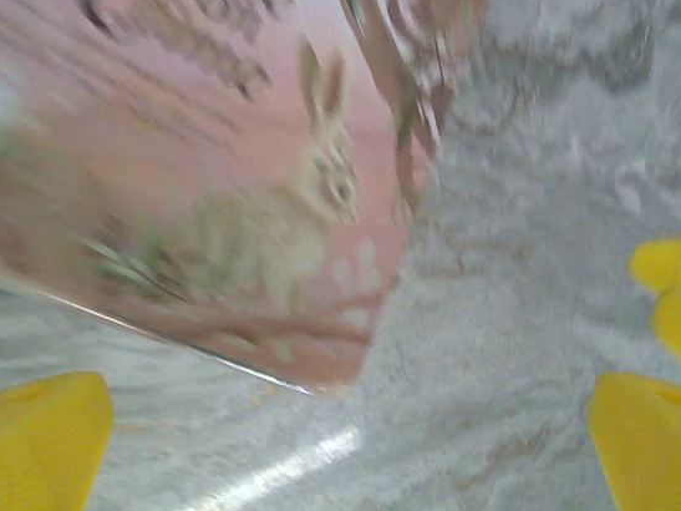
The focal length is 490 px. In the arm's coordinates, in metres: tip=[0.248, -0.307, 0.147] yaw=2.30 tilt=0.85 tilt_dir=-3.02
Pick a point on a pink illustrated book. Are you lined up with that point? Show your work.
Pink illustrated book: pixel (193, 109)
Spot straight below the gripper: (175, 354)
Gap right in the picture ≈ -0.021 m, ignoring height (the point only appears right of the landing spot because of the viewpoint)
Gap up in the picture ≈ 0.070 m
Picture right, in the arm's axes = (cos(yaw), sin(yaw)) = (cos(2.30), sin(2.30)) = (-0.666, 0.746)
Picture up, in the arm's axes = (-sin(yaw), cos(yaw)) = (-0.746, -0.666)
Move = gap right × picture right + gap up × picture up = -0.021 × (-0.666, 0.746) + 0.070 × (-0.746, -0.666) = (-0.038, -0.062) m
New position = tip + move = (0.248, -0.307) + (-0.038, -0.062) = (0.210, -0.369) m
Distance to move = √((-0.038)² + (-0.062)²) = 0.073 m
Lined up (within 0.02 m)? 0.073 ≥ 0.02, so no
